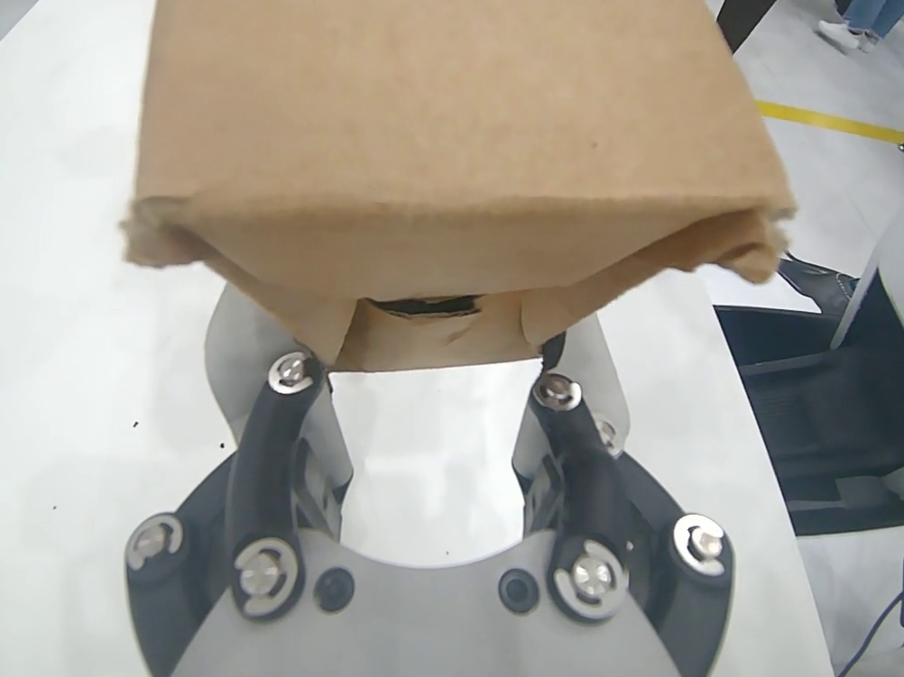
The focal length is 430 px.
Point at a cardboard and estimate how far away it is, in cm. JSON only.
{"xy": [447, 98], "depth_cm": 4.5}
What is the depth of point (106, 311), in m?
0.240
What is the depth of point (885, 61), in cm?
213.2
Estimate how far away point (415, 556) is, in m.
0.205
